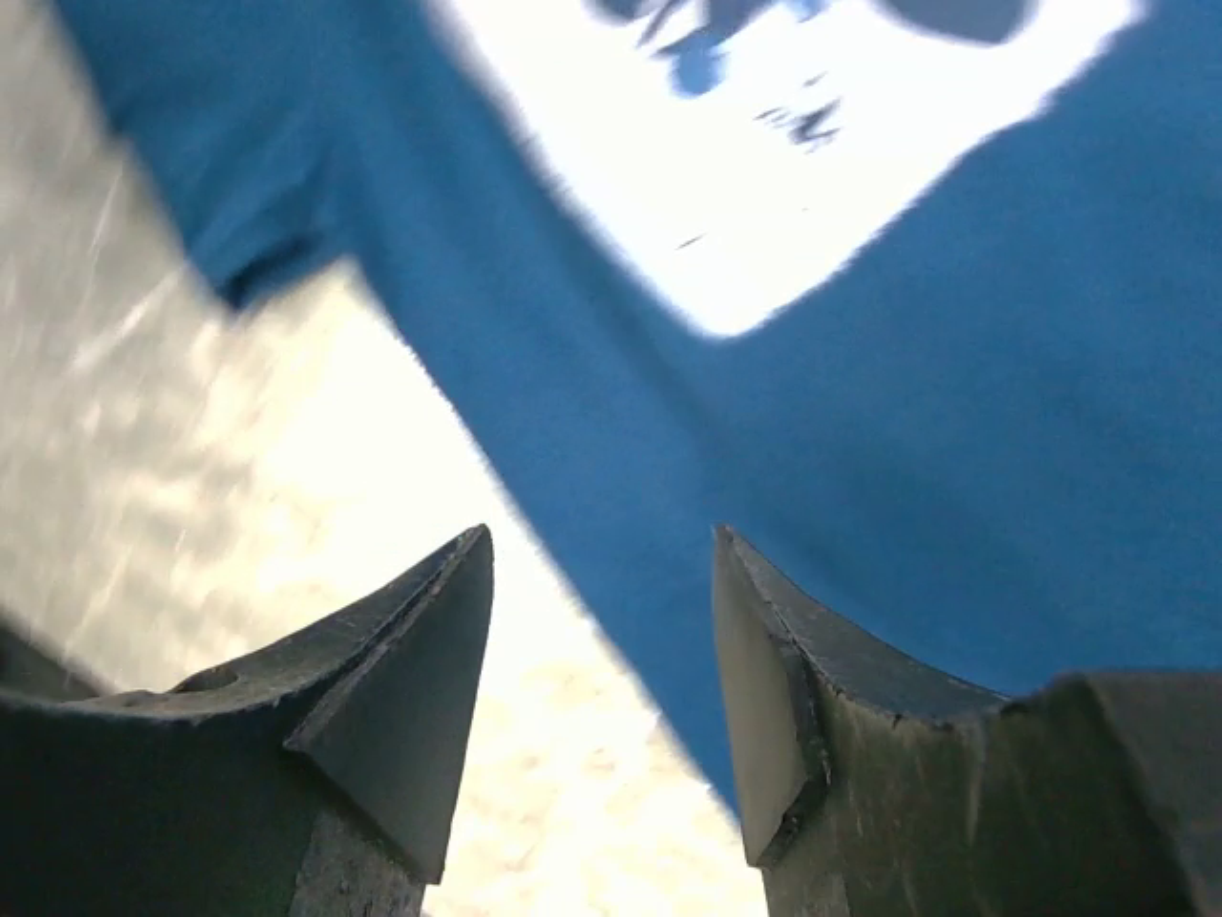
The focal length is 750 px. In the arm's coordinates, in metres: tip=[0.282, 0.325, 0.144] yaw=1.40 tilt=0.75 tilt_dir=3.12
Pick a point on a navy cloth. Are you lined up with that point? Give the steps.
Navy cloth: at (965, 440)
Spot straight below the gripper: (665, 458)
Gap right in the image ≈ 0.105 m
Gap up in the image ≈ 0.008 m
Image right, in the arm's axes = (cos(yaw), sin(yaw)) = (cos(1.40), sin(1.40)) = (0.170, 0.985)
Image up, in the arm's axes = (-sin(yaw), cos(yaw)) = (-0.985, 0.170)
Move = gap right × image right + gap up × image up = 0.105 × (0.170, 0.985) + 0.008 × (-0.985, 0.170) = (0.010, 0.105) m
New position = tip + move = (0.282, 0.325) + (0.010, 0.105) = (0.292, 0.430) m
Length of the move = √(0.010² + 0.105²) = 0.105 m
Lined up (within 0.02 m)? 0.105 ≥ 0.02, so no
